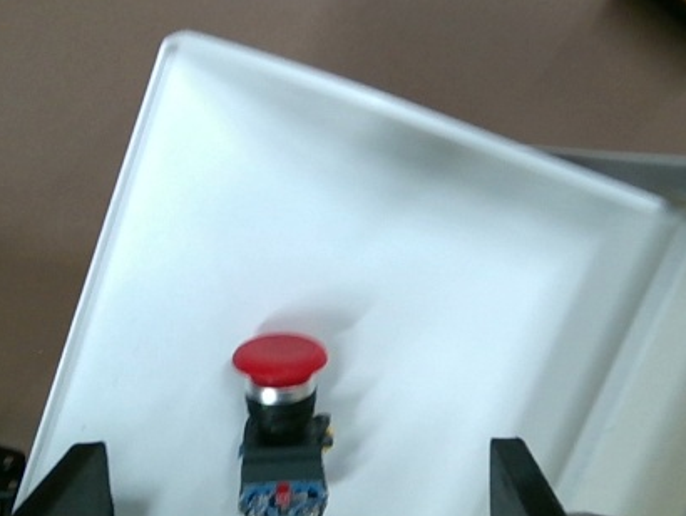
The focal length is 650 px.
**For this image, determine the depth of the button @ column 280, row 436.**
It's roughly 268 mm from the lens.

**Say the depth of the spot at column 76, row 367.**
279 mm, roughly.

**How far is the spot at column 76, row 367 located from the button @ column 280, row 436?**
It comes to 93 mm.

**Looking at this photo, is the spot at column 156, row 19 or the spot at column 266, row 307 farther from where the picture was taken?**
I'd go with the spot at column 156, row 19.

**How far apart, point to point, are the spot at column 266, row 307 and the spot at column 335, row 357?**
Around 37 mm, point to point.

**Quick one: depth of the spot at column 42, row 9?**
Depth: 384 mm.

